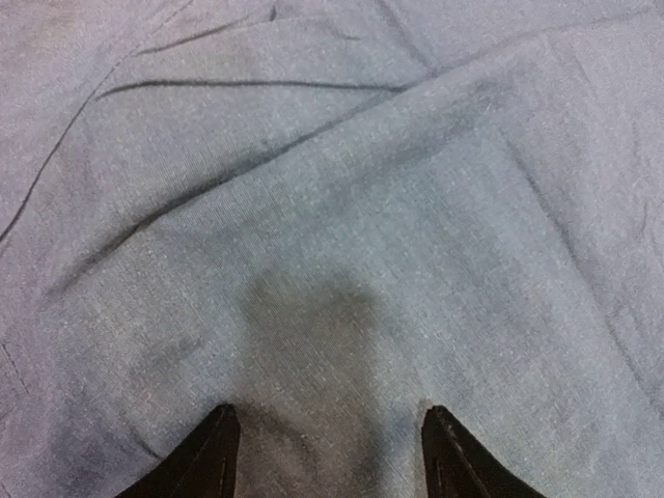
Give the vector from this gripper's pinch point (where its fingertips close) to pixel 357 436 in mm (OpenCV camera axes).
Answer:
(8, 5, 3)

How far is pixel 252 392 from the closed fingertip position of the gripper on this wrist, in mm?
25

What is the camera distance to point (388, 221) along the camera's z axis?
105 millimetres

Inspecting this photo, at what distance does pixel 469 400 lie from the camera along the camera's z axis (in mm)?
98

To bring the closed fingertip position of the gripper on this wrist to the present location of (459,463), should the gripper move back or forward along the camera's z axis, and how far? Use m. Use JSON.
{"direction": "back", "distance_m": 0.027}

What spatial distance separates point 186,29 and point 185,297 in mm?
103

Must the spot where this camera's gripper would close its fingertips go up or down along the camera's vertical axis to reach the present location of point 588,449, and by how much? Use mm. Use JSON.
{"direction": "down", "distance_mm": 29}

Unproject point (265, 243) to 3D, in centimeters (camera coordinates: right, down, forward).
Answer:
(-1.8, 0.0, 10.0)

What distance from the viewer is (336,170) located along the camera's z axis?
105 millimetres

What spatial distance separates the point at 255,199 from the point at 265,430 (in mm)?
68

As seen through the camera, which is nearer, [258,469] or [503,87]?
[258,469]

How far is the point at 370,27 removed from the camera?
120 mm

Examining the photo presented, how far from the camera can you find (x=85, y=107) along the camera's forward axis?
0.11 metres

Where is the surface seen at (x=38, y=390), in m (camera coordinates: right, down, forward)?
(-0.104, 0.053, 0.089)

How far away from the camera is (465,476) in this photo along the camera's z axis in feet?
0.20

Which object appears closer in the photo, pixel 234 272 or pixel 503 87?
pixel 234 272

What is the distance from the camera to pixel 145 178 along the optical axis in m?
0.10

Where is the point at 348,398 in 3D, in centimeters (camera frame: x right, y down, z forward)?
(0.5, 4.6, 9.7)

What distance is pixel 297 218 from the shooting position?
10.2 cm

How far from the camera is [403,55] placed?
11.9cm

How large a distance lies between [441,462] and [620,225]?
0.12 m

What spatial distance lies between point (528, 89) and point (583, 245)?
0.07 m

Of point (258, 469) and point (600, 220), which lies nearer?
point (258, 469)

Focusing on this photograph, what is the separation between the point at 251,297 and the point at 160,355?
0.04 m

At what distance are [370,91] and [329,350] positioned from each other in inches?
3.38
